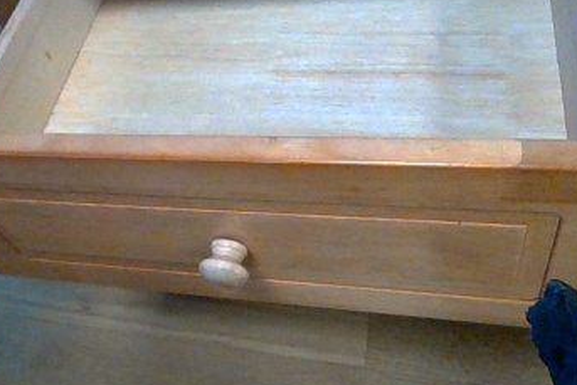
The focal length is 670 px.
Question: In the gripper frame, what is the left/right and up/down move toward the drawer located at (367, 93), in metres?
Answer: Move 0.099 metres to the right and 0.110 metres down.

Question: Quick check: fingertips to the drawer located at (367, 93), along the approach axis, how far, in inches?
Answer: It's 12.0 inches.

